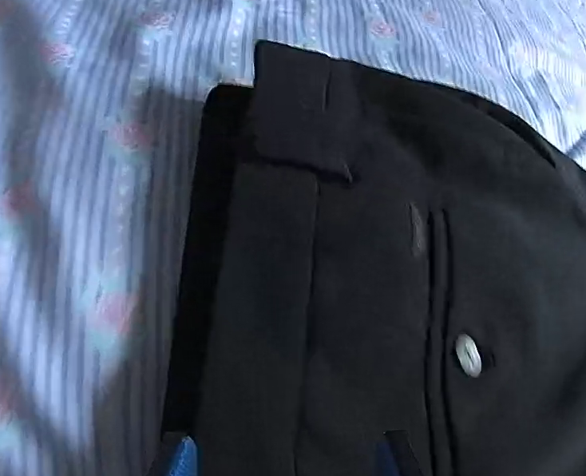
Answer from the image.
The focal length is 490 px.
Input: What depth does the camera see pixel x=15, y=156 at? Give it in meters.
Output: Around 0.19 m
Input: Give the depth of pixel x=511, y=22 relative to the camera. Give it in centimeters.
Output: Around 42 cm
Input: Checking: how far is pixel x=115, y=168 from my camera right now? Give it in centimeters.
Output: Around 20 cm
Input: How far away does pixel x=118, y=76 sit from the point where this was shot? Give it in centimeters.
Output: Around 22 cm
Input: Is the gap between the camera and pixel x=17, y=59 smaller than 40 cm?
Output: Yep
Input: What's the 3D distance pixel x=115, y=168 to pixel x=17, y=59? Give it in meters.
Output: Around 0.09 m
